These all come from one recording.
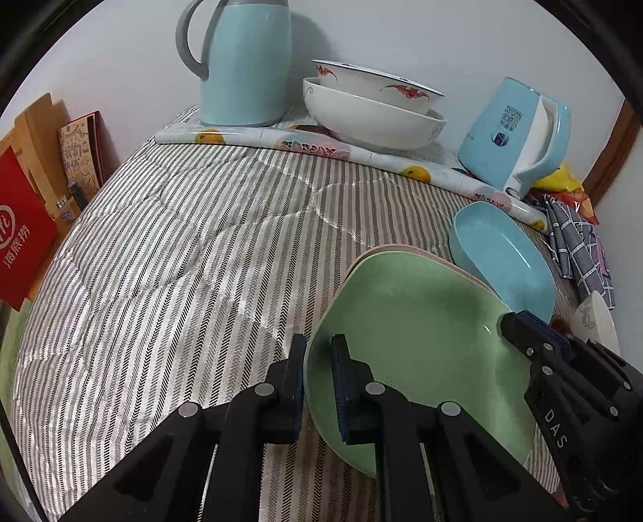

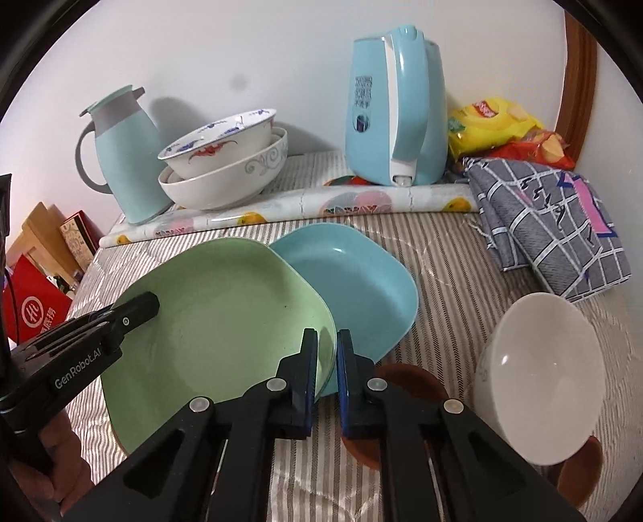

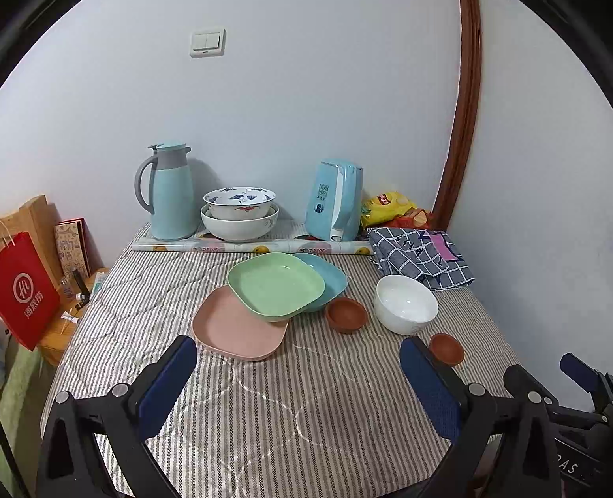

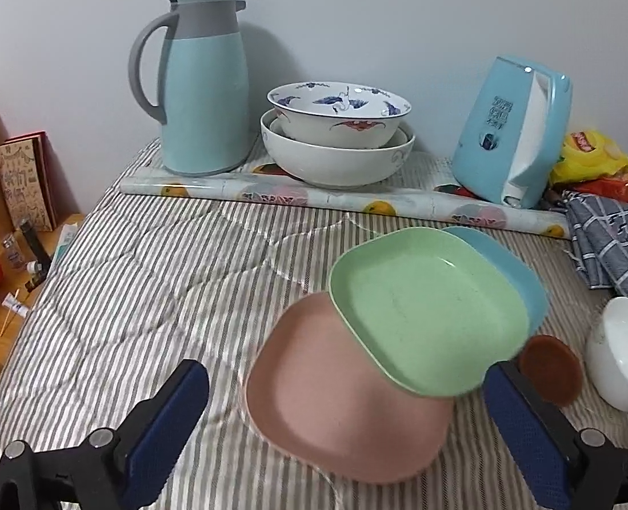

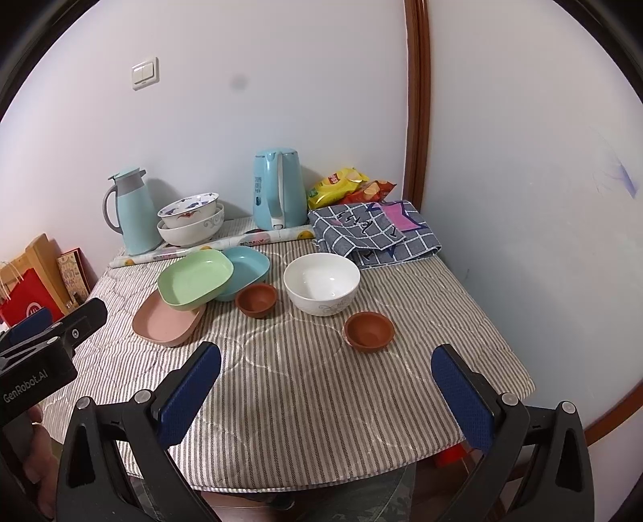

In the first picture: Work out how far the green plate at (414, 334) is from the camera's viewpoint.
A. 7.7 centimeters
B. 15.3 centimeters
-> B.
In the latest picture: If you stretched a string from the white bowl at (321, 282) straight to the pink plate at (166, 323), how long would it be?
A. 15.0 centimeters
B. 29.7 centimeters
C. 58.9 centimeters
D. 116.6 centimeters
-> B.
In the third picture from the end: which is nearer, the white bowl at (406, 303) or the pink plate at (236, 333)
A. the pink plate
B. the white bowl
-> A.
